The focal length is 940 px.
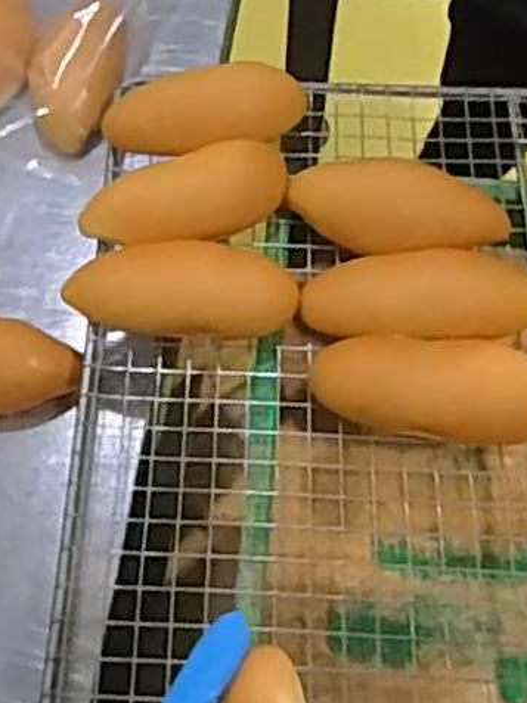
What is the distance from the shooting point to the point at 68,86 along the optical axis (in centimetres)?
70.1

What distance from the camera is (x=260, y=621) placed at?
0.544m

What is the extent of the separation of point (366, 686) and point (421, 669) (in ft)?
0.114

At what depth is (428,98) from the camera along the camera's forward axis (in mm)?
685

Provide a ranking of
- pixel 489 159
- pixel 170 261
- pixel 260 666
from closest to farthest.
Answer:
pixel 260 666
pixel 170 261
pixel 489 159

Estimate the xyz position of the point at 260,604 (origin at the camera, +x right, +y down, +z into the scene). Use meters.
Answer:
(-0.002, 0.143, 0.545)

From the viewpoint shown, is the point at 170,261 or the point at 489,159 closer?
the point at 170,261

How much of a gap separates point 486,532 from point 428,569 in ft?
0.150

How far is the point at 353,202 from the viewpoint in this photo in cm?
62.6

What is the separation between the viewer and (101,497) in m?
0.610

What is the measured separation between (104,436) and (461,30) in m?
0.633

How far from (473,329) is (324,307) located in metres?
0.091

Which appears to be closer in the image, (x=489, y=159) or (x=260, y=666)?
(x=260, y=666)

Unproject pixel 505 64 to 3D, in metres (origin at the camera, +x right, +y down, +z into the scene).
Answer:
(0.258, -0.308, 1.002)

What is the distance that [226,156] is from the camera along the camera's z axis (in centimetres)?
62.3

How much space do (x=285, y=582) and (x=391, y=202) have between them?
10.10 inches

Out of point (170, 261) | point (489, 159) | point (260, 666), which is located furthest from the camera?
point (489, 159)

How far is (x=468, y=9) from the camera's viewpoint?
0.979 meters

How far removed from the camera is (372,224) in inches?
24.45

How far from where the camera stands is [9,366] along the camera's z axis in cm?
60.9

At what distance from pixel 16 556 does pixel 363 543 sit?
0.730 feet

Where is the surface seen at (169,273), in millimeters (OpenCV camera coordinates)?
(-60, -50, 588)
